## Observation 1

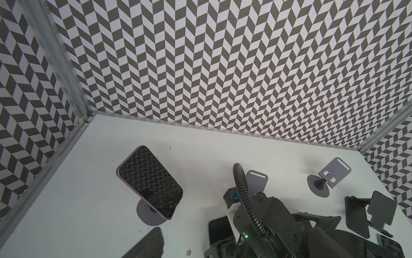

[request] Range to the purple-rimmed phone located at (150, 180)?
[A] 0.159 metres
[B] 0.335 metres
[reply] B
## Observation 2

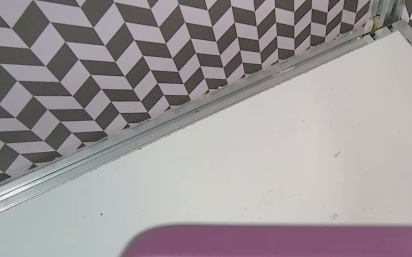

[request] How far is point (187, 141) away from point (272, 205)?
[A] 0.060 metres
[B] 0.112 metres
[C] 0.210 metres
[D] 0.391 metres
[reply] B
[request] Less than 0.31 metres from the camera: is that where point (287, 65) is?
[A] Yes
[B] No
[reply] B
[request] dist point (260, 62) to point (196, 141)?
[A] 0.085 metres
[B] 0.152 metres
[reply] B
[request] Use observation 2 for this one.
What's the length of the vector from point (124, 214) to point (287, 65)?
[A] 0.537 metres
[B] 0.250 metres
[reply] B
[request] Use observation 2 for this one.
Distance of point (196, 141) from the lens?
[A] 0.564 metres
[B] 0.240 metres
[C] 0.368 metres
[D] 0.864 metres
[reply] C
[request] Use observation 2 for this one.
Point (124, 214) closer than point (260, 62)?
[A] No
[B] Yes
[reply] B
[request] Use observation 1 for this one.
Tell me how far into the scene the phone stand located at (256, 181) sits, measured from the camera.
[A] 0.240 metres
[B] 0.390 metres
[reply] B
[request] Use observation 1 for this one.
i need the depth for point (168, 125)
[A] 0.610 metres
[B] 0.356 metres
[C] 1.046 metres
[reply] A
